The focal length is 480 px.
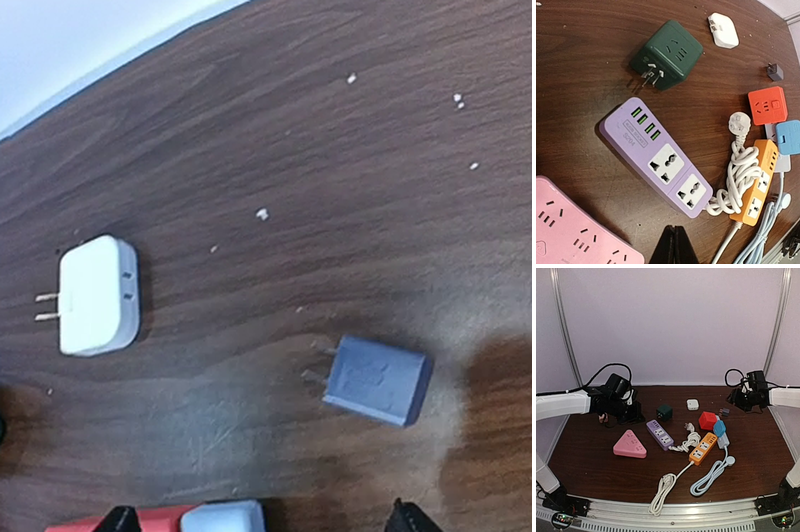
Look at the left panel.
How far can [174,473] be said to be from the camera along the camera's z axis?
0.230 metres

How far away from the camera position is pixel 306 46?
261 mm

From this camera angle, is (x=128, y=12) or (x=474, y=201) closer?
(x=474, y=201)

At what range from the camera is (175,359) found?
247 mm

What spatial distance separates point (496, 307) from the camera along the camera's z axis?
181 millimetres

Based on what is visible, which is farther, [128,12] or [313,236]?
[128,12]

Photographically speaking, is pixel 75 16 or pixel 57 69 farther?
pixel 57 69

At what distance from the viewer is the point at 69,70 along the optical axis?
1.207 ft

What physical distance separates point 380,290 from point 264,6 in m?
0.205

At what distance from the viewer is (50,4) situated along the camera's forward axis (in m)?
0.301

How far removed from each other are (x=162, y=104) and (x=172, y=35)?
65 mm

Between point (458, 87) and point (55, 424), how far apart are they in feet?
1.000

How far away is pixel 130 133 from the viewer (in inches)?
12.29

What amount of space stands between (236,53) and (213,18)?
0.158 feet

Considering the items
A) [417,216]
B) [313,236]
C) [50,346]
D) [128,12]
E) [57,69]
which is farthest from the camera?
[57,69]

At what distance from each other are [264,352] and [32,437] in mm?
185

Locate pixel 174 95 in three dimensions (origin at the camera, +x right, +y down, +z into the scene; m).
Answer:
(-0.060, -0.112, 0.301)

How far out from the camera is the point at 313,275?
22.3 cm

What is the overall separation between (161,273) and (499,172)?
0.183 meters

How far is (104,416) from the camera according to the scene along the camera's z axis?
261 millimetres

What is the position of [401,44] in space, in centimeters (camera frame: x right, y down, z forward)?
(7.3, -11.8, 23.2)

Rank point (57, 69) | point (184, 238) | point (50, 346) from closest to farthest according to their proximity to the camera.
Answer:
point (184, 238) → point (50, 346) → point (57, 69)

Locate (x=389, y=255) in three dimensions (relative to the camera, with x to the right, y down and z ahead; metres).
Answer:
(0.054, -0.005, 0.209)
